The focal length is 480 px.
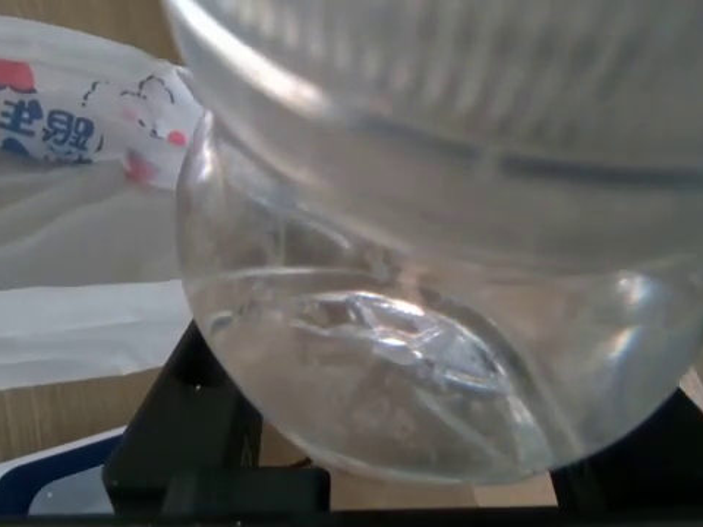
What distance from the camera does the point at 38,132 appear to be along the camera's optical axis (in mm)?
316

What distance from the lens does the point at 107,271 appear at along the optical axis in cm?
26.5

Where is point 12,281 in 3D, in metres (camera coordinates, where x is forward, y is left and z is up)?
(0.235, 0.170, -0.009)

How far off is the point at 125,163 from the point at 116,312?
0.134 metres

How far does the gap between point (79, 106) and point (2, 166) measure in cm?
6.6

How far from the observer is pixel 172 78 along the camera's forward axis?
1.090ft

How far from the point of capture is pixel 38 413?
26.6 cm

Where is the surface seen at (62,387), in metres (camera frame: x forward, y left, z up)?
(0.276, 0.170, -0.073)

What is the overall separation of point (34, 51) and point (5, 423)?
22.5 centimetres

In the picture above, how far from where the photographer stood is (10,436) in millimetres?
255

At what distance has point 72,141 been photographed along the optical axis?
1.085 ft

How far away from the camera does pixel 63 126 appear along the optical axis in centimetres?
32.6

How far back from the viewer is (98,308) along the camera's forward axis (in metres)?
0.262

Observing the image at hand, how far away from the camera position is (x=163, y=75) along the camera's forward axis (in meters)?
0.331

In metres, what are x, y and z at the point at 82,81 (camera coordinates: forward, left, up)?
(0.322, 0.185, 0.125)
